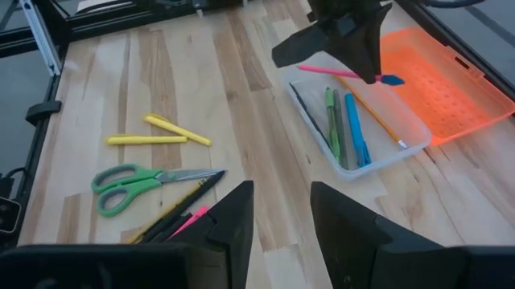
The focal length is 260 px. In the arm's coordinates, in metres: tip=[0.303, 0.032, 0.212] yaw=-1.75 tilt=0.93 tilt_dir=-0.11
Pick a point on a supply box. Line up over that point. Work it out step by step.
Supply box: pixel (414, 146)
Going straight down, the gripper lands at: (283, 269)
Gap right in the image ≈ 0.172 m
Gap up in the image ≈ 0.138 m
Image right, in the arm's axes = (cos(yaw), sin(yaw)) = (cos(-1.75), sin(-1.75)) = (-0.178, -0.984)
Image up, in the arm's axes = (-sin(yaw), cos(yaw)) = (0.984, -0.178)
Move = gap right · image right + gap up · image up = 0.172 · (-0.178, -0.984) + 0.138 · (0.984, -0.178) = (0.105, -0.194) m
Target = tip + move = (0.303, 0.032) + (0.105, -0.194) = (0.408, -0.162) m
Length of the move = √(0.105² + (-0.194)²) = 0.221 m
Lined up before the move (within 0.02 m)? 0.221 ≥ 0.02, so no
